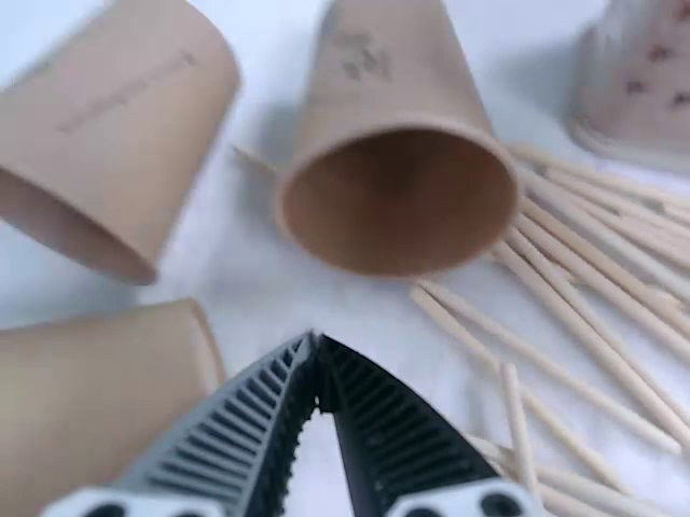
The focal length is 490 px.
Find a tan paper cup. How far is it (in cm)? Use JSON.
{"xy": [399, 187], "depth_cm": 17.5}
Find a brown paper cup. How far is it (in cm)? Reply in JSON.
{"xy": [109, 126], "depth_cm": 12.5}
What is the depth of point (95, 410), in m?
0.13
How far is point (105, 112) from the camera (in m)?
0.13
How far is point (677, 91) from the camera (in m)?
0.15
